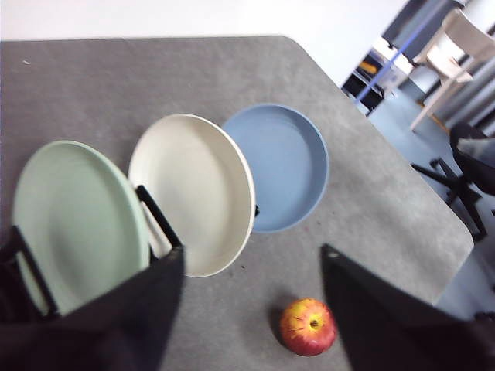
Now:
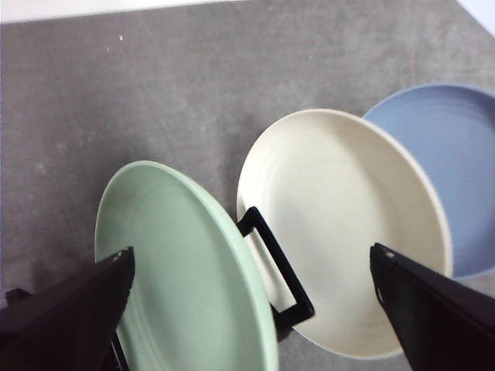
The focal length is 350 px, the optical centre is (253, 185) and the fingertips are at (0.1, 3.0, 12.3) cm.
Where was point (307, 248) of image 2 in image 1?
[181, 212]
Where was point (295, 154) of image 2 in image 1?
[169, 147]
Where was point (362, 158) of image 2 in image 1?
[212, 149]
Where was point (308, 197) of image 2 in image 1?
[180, 176]
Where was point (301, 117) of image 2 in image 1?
[171, 120]
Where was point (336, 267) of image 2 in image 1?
[200, 222]
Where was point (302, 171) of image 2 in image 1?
[175, 159]
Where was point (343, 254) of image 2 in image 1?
[203, 214]
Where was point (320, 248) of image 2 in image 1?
[189, 211]
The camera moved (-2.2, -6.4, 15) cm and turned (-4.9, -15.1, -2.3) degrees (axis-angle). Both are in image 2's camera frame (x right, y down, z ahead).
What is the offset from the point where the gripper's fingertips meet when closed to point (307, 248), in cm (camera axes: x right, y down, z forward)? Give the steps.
Same point in image 1: (181, 212)
Lens distortion: small
With the camera's turn undone = (181, 212) rotated by (4.9, 15.1, 2.3) degrees = (274, 181)
Shift in y = 181 - 248 = -67 px
Pixels from centre = 181 - 185 = -4 px
Depth = (focal length · move down - pixels from centre · move ahead) / shift = (350 · (-6.4) - (-4) · 15) / (-67) = (-2240 - (-60)) / (-67) = -2180 / (-67) = 32.5 cm
Right of the camera = (x - centre x) · depth / focal length = (307 - 253) · 32.5 / 350 = 5.0 cm
Down from the camera = (y - centre y) · depth / focal length = (248 - 185) · 32.5 / 350 = 5.8 cm
Offset = (right, down, depth) - fingertips = (5.0, 5.8, 32.5) - (0.1, 3.0, 12.3) = (4.9, 2.8, 20.2) cm
Between the fingers? no
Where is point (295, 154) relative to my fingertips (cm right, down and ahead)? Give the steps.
Same point in image 1: (169, 147)
Lens distortion: small
With the camera's turn undone = (169, 147) rotated by (4.9, 15.1, 2.3) degrees = (265, 116)
Shift in y = 116 - 154 = -38 px
Pixels from centre = 116 - 185 = -69 px
Depth = (focal length · move down - pixels from centre · move ahead) / shift = (350 · (-6.4) - (-69) · 15) / (-38) = (-2240 - (-1035)) / (-38) = -1205 / (-38) = 31.7 cm
Right of the camera = (x - centre x) · depth / focal length = (295 - 253) · 31.7 / 350 = 3.8 cm
Down from the camera = (y - centre y) · depth / focal length = (154 - 185) · 31.7 / 350 = -2.8 cm
Offset = (right, down, depth) - fingertips = (3.8, -2.8, 31.7) - (0.1, 3.0, 12.3) = (3.7, -5.8, 19.4) cm
Between the fingers? no
